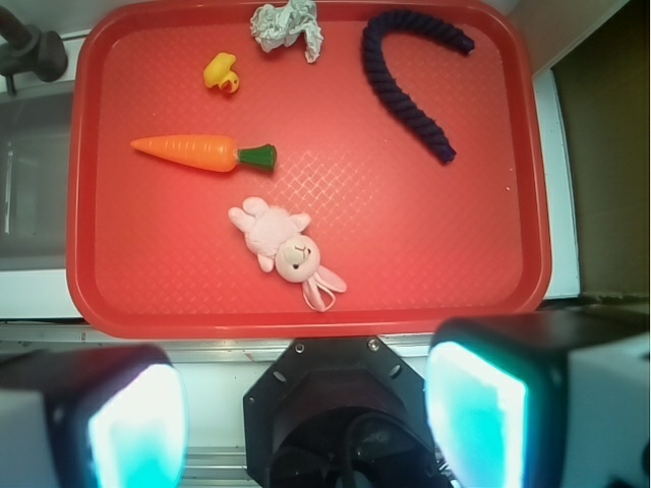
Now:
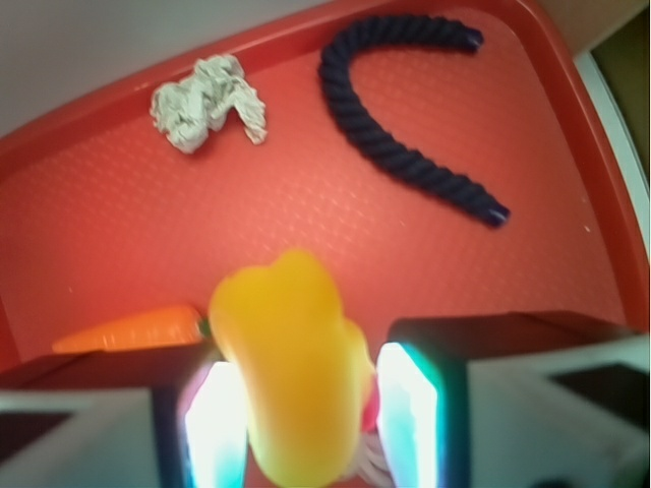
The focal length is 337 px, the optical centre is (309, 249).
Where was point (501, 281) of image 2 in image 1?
[439, 199]
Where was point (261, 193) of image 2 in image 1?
[302, 93]
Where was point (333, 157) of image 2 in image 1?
[355, 86]
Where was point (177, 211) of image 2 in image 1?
[244, 87]
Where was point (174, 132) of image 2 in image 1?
[264, 32]
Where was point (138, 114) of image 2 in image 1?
[240, 21]
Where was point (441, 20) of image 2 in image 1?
[450, 26]
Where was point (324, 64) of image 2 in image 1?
[368, 27]
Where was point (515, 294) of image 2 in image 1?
[446, 210]
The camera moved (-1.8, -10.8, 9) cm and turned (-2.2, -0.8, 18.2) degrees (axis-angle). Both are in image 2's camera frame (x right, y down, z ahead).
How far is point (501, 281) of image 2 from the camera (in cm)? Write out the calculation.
In image 1: (439, 199)
Lens distortion: small
Corrected for the turn = (439, 199) rotated by (2.2, 0.8, -18.2) degrees = (421, 146)
Shift in y = 146 - 281 = -135 px
Pixels from centre = 146 - 249 = -103 px
Depth = (focal length · move down - pixels from centre · move ahead) / shift = (337 · (-10.8) - (-103) · 9) / (-135) = (-3639.6 - (-927)) / (-135) = -2712.6 / (-135) = 20.1 cm
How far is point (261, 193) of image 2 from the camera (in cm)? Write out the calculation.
In image 1: (302, 93)
Lens distortion: small
Corrected for the turn = (302, 93) rotated by (2.2, 0.8, -18.2) degrees = (255, 87)
Shift in y = 87 - 193 = -106 px
Pixels from centre = 87 - 249 = -162 px
Depth = (focal length · move down - pixels from centre · move ahead) / shift = (337 · (-10.8) - (-162) · 9) / (-106) = (-3639.6 - (-1458)) / (-106) = -2181.6 / (-106) = 20.6 cm
